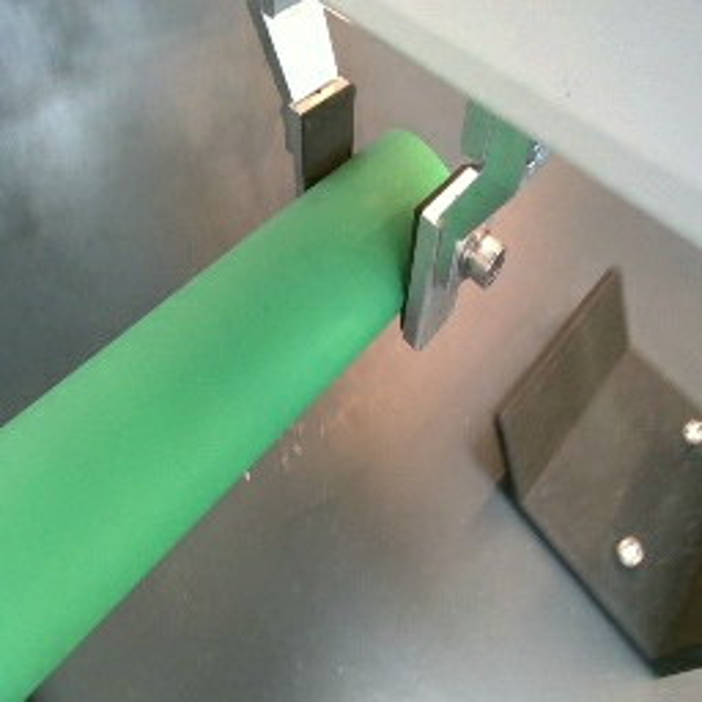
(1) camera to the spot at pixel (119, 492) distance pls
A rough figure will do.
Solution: The spot at pixel (119, 492) sits about 10 cm away.
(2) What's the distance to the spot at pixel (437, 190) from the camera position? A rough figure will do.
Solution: Looks like 12 cm.
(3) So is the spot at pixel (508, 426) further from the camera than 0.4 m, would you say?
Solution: No.
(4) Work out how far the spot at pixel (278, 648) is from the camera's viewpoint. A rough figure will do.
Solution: Roughly 19 cm from the viewpoint.
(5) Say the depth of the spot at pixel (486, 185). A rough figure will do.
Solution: Around 11 cm.
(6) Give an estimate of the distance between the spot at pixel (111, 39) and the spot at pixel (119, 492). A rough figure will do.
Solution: Just about 19 cm.
